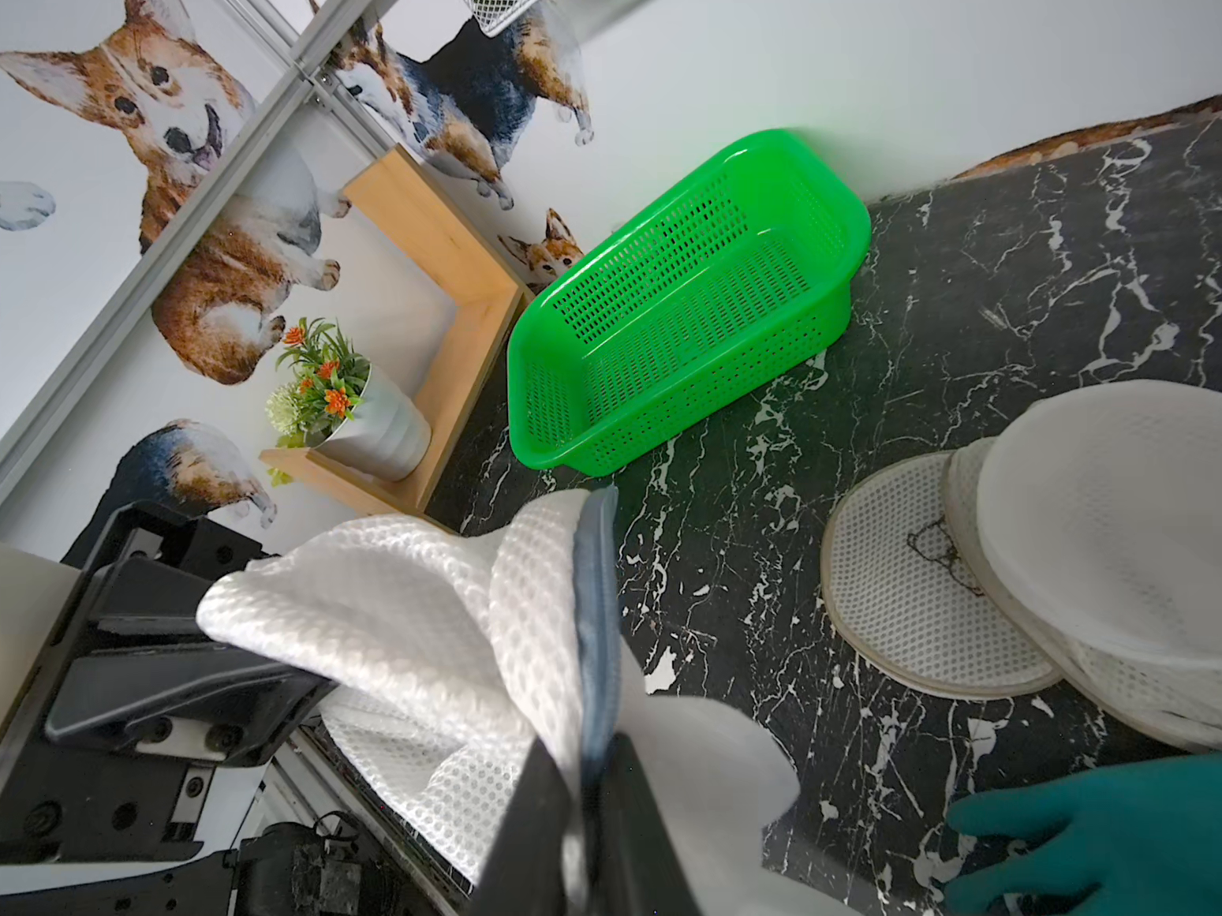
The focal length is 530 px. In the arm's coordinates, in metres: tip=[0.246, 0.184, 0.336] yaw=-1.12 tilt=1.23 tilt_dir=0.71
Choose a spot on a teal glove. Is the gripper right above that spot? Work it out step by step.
Teal glove: pixel (1203, 863)
Going straight down, the gripper lands at: (927, 873)
Gap right in the picture ≈ 0.114 m
Gap up in the picture ≈ 0.000 m
Picture right, in the arm's axes = (cos(yaw), sin(yaw)) = (cos(-1.12), sin(-1.12)) = (0.436, -0.900)
Picture up, in the arm's axes = (-sin(yaw), cos(yaw)) = (0.900, 0.436)
Move = gap right × picture right + gap up × picture up = 0.114 × (0.436, -0.900) + 0.000 × (0.900, 0.436) = (0.050, -0.103) m
Target = tip + move = (0.246, 0.184) + (0.050, -0.103) = (0.296, 0.081) m
Length of the move = √(0.050² + (-0.103)²) = 0.114 m
Lined up (within 0.02 m)? 0.114 ≥ 0.02, so no
